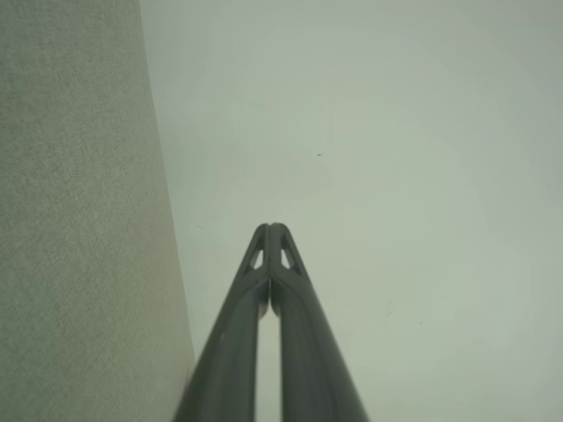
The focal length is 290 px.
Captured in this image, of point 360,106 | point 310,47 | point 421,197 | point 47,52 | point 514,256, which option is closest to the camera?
point 47,52

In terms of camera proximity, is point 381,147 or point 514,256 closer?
point 381,147

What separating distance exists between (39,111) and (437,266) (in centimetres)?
71.1

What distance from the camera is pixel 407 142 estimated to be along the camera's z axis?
50.2 cm

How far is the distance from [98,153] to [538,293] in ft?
2.907

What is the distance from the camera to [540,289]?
2.147ft

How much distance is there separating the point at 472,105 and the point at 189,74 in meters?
0.465

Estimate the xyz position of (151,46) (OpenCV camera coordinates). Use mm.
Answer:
(-211, -270, 440)

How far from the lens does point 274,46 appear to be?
0.441m

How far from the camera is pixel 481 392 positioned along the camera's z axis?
829 millimetres

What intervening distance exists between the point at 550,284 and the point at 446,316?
232mm

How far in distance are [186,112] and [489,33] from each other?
486mm

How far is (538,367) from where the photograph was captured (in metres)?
0.770

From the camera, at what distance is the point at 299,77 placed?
46.5 cm

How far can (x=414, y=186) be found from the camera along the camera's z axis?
0.539 metres

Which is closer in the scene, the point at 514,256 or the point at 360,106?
the point at 360,106

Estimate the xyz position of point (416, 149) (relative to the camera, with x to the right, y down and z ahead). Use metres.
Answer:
(0.236, -0.109, 0.505)

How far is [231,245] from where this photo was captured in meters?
0.658

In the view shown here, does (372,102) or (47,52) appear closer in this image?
(47,52)

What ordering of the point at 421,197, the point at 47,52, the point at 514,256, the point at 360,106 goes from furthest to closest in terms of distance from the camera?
the point at 514,256, the point at 421,197, the point at 360,106, the point at 47,52

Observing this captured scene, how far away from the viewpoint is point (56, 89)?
144 mm

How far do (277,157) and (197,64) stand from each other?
210 millimetres

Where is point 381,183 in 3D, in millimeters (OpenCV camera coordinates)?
(188, -52, 546)
